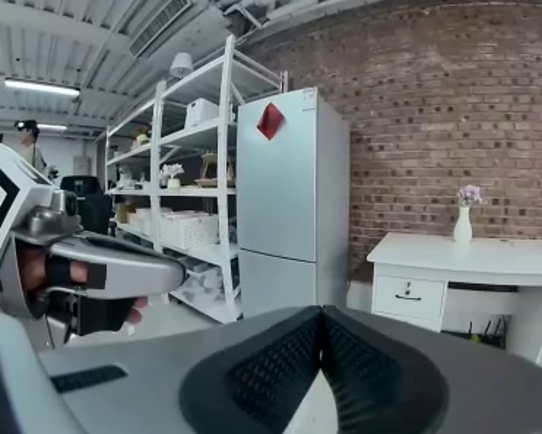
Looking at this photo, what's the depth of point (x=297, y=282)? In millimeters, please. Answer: 1113 millimeters from the camera.
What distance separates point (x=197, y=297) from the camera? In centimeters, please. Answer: Roughly 171.9 centimeters from the viewpoint.
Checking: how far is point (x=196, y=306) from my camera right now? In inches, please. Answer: Around 65.3 inches.
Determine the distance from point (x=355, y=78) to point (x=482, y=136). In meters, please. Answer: Just about 0.978 meters.
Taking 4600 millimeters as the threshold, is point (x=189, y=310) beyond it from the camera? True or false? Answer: false
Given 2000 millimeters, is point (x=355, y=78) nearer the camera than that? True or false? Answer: true
